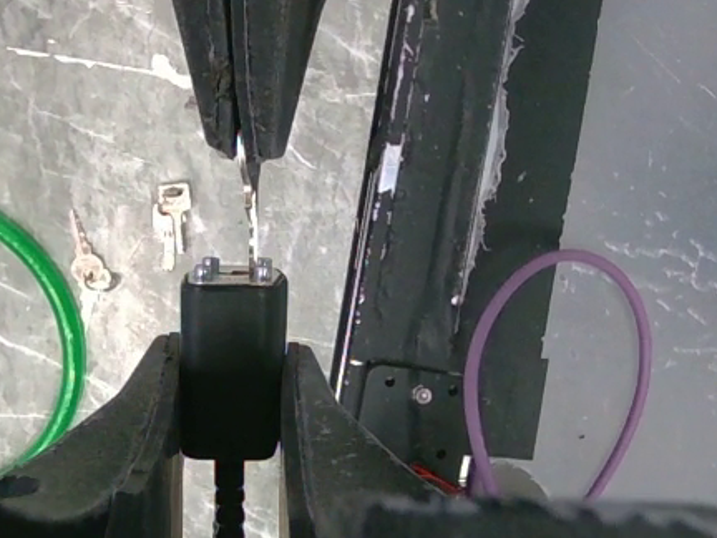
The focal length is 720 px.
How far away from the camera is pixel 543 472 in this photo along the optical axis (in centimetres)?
47.0

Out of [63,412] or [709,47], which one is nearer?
[63,412]

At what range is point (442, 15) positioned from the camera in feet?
1.438

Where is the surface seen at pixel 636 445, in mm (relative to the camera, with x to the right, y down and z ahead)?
(176, 113, 481)

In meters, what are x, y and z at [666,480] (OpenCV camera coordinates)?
(0.197, 0.137, 0.487)

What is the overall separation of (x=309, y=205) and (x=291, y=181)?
0.058ft

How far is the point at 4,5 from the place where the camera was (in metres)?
0.391

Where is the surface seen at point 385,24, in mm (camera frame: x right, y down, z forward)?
(15, -146, 434)

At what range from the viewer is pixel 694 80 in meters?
0.469

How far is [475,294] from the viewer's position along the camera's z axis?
45.2cm

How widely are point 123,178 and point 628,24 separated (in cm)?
32.0

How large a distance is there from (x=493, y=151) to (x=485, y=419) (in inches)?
6.51

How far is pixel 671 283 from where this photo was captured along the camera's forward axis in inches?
18.76

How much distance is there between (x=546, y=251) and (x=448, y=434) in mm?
128

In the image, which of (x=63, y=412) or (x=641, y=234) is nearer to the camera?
(x=63, y=412)

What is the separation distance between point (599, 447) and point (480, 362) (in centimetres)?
9.8

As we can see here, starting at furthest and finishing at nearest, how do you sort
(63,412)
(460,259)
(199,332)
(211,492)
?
(460,259) → (63,412) → (199,332) → (211,492)

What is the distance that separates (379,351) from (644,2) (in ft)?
0.877

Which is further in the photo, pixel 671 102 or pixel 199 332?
pixel 671 102

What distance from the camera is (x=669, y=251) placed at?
0.475 meters

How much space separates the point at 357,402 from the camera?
17.56 inches

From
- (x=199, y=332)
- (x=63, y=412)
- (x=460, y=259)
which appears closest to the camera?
(x=199, y=332)

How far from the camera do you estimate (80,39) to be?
0.401m
